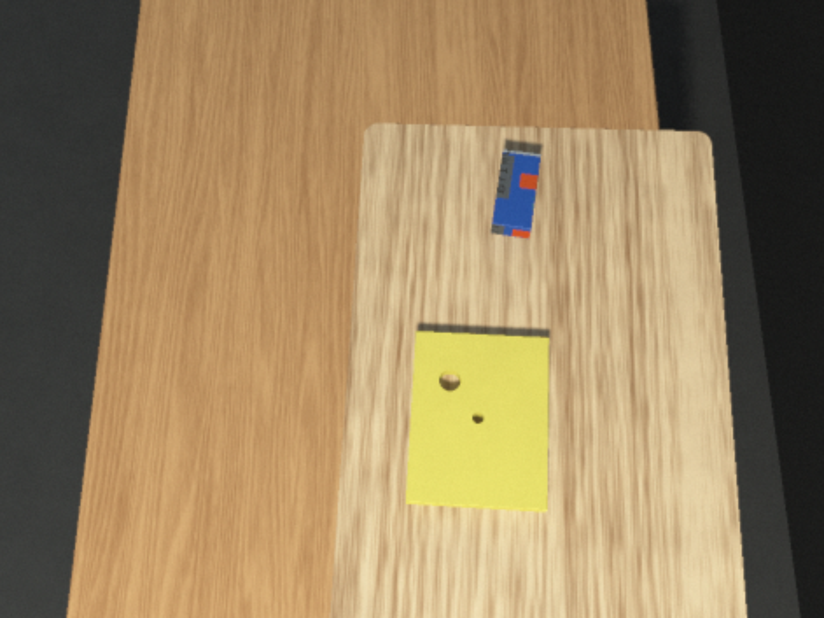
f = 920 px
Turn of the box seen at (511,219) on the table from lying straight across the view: 81 deg
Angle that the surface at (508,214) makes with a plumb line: 90 deg
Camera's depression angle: 70 deg
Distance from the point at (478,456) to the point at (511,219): 24.4 cm
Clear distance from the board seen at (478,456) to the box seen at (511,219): 11.2 cm
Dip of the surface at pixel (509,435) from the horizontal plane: 0 deg
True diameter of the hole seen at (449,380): 2.1 cm
